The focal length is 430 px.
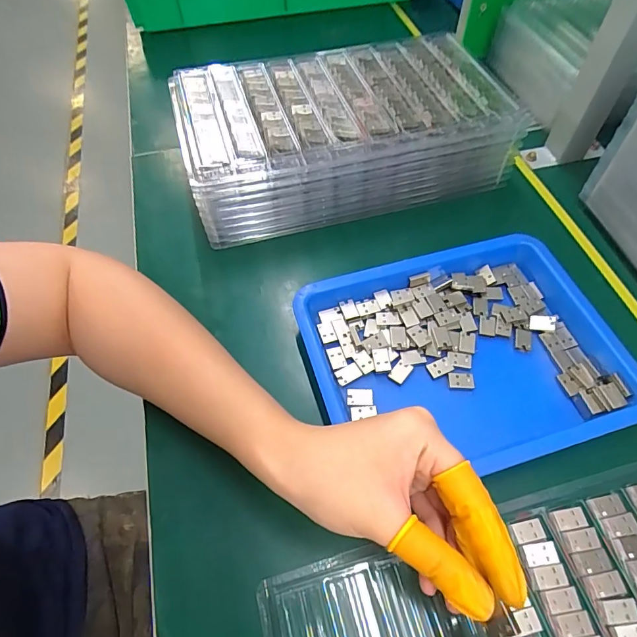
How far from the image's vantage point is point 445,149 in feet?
1.231

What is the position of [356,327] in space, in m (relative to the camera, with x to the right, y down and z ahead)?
(0.030, 0.008, 0.336)

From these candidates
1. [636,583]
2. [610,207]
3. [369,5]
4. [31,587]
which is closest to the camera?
[636,583]

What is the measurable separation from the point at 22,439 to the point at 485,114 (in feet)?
3.784

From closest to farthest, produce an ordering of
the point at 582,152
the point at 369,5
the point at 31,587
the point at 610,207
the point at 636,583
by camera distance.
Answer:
the point at 636,583 → the point at 31,587 → the point at 610,207 → the point at 582,152 → the point at 369,5

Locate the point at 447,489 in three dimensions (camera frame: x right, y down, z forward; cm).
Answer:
(5.9, 7.8, 18.9)

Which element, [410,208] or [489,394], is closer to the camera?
[489,394]

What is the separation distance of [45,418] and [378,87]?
3.798 feet

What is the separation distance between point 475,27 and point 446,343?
450mm

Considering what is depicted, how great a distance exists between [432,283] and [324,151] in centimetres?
14.1

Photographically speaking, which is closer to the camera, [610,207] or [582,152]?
[610,207]

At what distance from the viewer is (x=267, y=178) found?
353 mm

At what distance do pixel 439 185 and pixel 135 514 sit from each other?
1.445 ft

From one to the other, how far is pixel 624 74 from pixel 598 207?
11.1 cm

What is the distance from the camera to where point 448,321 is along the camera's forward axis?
33.2 cm

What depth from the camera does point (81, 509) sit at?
0.431 metres

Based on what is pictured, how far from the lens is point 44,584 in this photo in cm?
33.4

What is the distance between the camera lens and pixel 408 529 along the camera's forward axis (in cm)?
18.6

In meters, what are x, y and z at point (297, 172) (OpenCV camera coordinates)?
(-0.017, -0.116, 0.354)

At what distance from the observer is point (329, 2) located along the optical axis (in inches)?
25.39

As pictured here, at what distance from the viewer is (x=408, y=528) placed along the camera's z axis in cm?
18.6

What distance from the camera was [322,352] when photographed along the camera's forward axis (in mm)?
327

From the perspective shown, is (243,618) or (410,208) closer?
(243,618)
